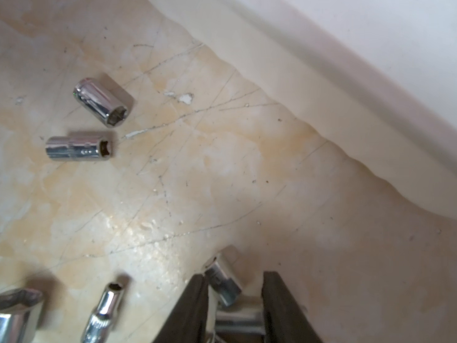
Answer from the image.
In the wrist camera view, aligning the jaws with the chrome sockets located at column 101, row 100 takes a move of 6.5 cm to the left and 7.1 cm up.
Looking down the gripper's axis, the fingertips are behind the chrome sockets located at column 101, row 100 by 4.1 cm.
